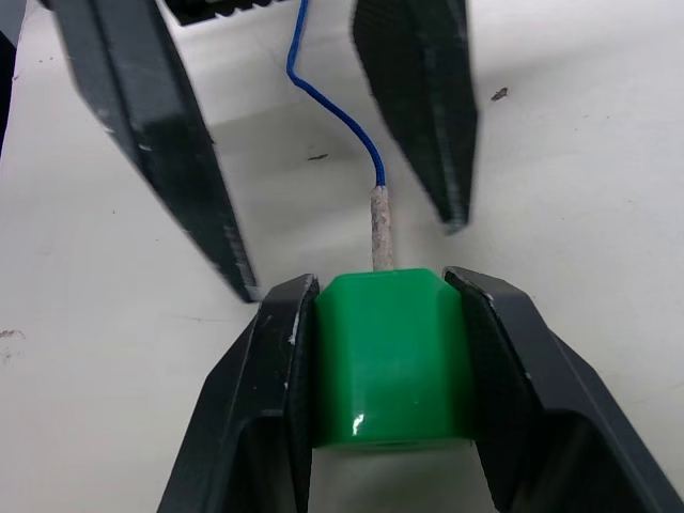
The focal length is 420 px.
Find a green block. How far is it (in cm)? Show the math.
Pixel: (390, 358)
Edge pixels: (392, 272), (395, 444)
Apparent size = √((395 − 392)² + (444 − 272)²) = 172 px
Physical size ≈ 3.0 cm
Distance = focal length × physical size / apparent size = 420 × 3.0 / 172 = 7.3 cm
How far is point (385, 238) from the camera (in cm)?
9.9
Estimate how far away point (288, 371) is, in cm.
6.3
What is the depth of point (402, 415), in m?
0.07
